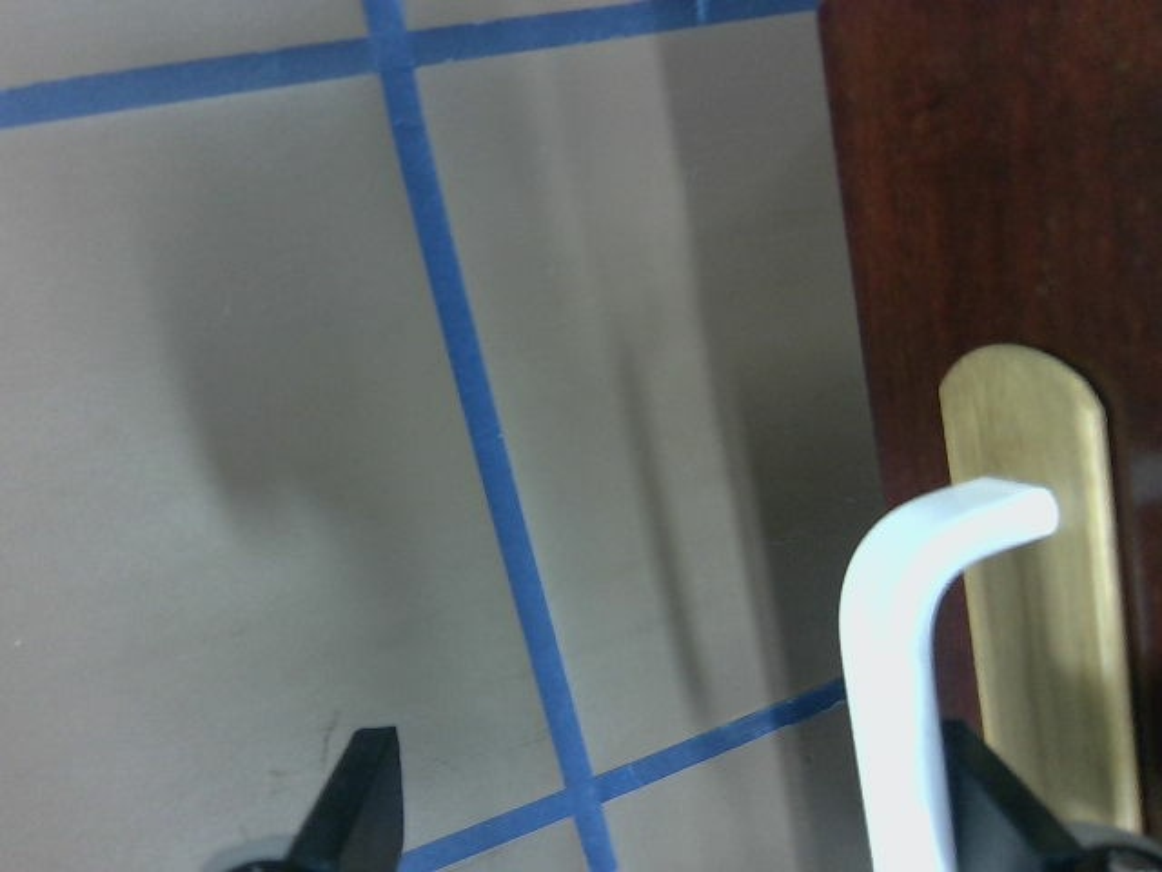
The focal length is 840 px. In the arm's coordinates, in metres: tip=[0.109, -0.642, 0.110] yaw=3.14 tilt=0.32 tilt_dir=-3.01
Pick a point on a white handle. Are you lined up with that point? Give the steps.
White handle: at (906, 691)
Spot straight below the gripper: (516, 597)
Gap right in the image ≈ 0.027 m
Gap up in the image ≈ 0.019 m (measured parallel to the ground, though from here the point appears below the landing spot)
Image right, in the arm's axes = (cos(yaw), sin(yaw)) = (cos(3.14), sin(3.14)) = (-1.000, 0.002)
Image up, in the arm's axes = (-sin(yaw), cos(yaw)) = (-0.002, -1.000)
Move = gap right × image right + gap up × image up = 0.027 × (-1.000, 0.002) + 0.019 × (-0.002, -1.000) = (-0.027, -0.019) m
Target = tip + move = (0.109, -0.642) + (-0.027, -0.019) = (0.082, -0.661) m
Length of the move = √((-0.027)² + (-0.019)²) = 0.033 m
Lined up (within 0.02 m)? 0.033 ≥ 0.02, so no
